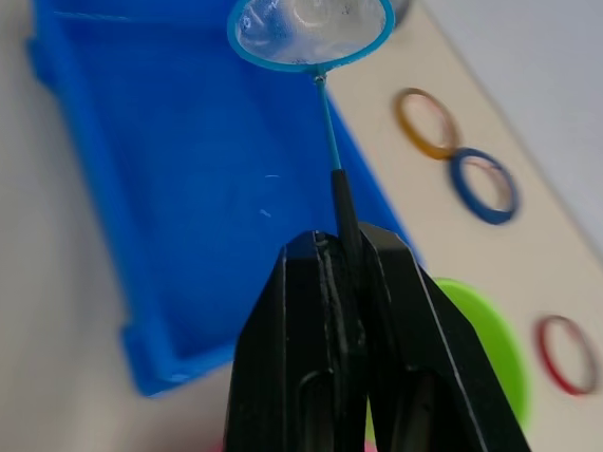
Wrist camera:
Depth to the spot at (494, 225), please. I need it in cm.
Roughly 45.0 cm
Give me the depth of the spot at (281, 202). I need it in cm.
Roughly 31.3 cm
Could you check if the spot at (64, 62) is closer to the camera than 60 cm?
Yes
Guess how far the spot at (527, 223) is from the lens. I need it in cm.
Roughly 48.4 cm
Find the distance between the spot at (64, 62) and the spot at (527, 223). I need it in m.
Roughly 0.483 m
